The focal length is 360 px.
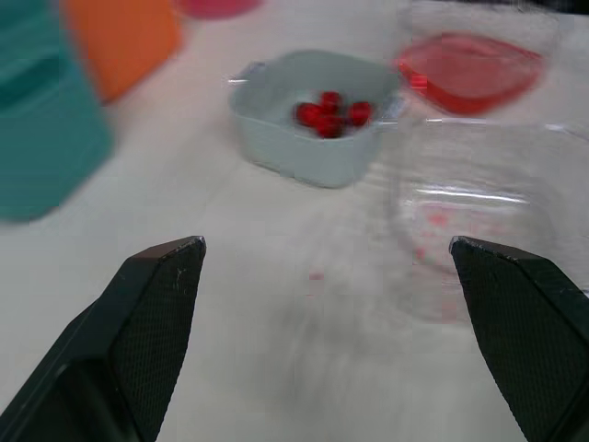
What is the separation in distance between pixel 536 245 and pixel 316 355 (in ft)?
0.641

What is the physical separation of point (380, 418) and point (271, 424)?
0.064 metres

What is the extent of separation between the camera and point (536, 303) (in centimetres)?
6.7

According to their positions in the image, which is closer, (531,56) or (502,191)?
(502,191)

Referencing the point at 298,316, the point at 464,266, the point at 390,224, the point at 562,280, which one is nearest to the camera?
the point at 562,280

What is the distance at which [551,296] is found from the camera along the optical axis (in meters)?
0.065

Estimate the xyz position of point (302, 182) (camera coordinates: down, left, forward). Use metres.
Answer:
(-0.035, -0.004, 0.344)

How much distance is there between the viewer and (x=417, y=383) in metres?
0.224

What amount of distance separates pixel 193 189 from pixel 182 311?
0.280 meters

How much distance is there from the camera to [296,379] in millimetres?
230

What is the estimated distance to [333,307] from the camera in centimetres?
26.1

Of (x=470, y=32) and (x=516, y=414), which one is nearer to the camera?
(x=516, y=414)

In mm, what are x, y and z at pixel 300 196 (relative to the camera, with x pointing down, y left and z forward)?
(-22, -2, 333)

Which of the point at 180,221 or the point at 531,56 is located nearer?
the point at 180,221

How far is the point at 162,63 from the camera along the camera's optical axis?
515mm

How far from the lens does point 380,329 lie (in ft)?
0.819

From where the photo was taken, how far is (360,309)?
25.9cm

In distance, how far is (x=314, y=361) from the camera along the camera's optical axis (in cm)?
23.7

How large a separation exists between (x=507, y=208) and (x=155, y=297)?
32.2cm

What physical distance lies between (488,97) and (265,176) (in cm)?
26.5

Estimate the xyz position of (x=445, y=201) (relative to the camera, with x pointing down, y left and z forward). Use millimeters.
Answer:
(-17, -131, 321)

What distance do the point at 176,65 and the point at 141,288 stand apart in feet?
1.699

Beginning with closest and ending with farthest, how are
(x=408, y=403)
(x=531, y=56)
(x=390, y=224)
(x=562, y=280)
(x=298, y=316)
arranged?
(x=562, y=280), (x=408, y=403), (x=298, y=316), (x=390, y=224), (x=531, y=56)
